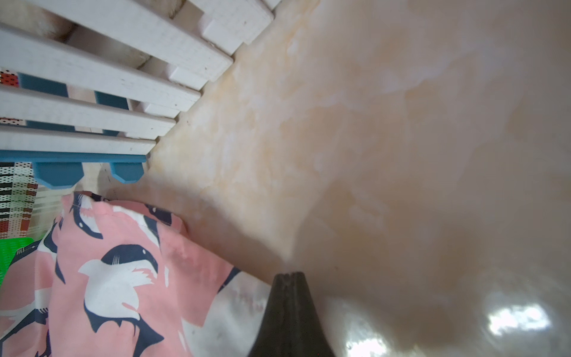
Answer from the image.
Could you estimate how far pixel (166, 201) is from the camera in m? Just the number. 0.17
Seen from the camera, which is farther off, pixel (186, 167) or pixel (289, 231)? pixel (186, 167)
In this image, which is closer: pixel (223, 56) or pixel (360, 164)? pixel (360, 164)
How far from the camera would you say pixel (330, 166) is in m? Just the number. 0.09
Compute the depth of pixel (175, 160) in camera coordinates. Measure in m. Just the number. 0.16
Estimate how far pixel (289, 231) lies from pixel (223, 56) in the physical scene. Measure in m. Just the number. 0.10
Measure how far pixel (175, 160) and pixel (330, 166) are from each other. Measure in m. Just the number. 0.13
